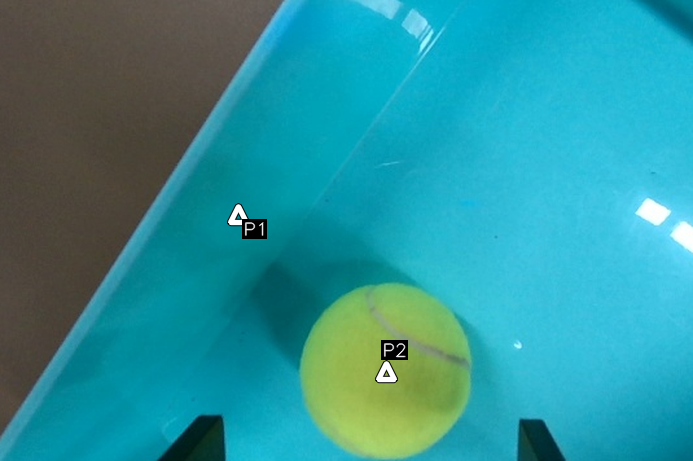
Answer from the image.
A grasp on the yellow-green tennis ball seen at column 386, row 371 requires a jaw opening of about 7.0cm.
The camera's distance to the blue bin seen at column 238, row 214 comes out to 16.9cm.
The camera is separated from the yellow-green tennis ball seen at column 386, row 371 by 19.0cm.
